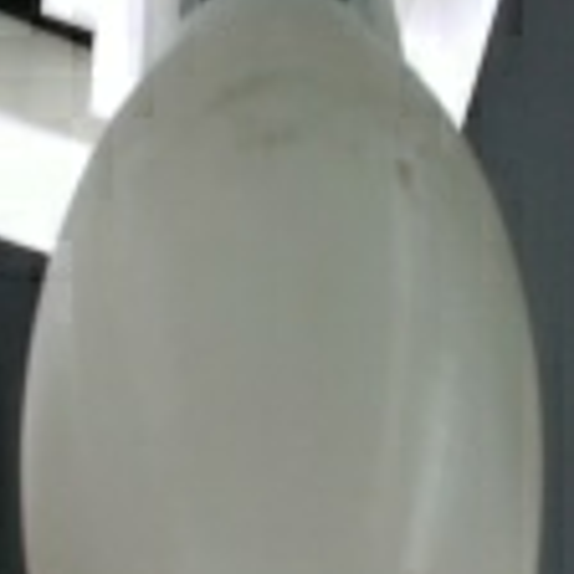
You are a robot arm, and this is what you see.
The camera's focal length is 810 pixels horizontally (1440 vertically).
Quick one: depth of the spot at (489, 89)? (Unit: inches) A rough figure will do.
About 9 inches

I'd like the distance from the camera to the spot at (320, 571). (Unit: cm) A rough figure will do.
About 8 centimetres

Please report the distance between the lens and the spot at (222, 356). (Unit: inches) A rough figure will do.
About 3 inches

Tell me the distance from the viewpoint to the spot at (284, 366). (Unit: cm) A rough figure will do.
About 8 centimetres

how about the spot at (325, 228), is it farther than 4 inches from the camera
No

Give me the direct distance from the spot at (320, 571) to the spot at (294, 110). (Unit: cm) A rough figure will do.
About 3 centimetres

